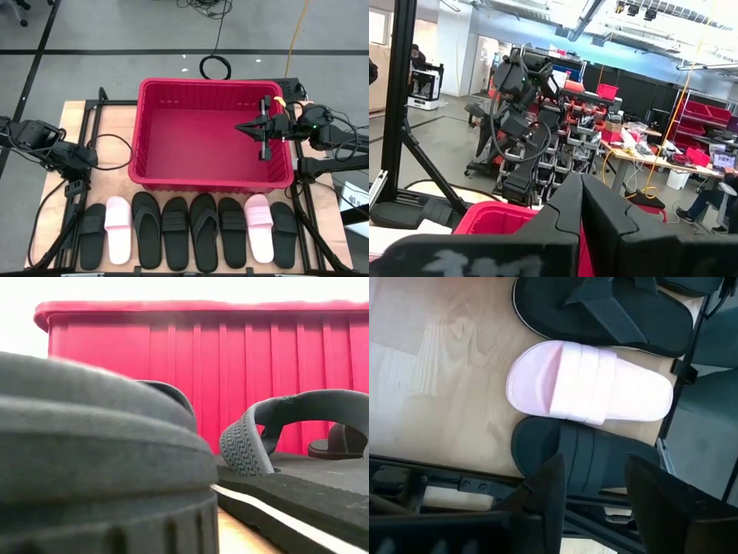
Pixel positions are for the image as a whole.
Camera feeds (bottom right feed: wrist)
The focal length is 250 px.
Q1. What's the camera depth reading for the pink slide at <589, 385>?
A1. 301 mm

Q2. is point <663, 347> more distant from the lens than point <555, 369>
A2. yes

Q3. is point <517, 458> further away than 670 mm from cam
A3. no

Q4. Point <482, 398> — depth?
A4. 317 mm

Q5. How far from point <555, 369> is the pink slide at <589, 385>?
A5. 46 mm

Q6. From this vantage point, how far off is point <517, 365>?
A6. 303 mm

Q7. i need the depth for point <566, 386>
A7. 296 mm

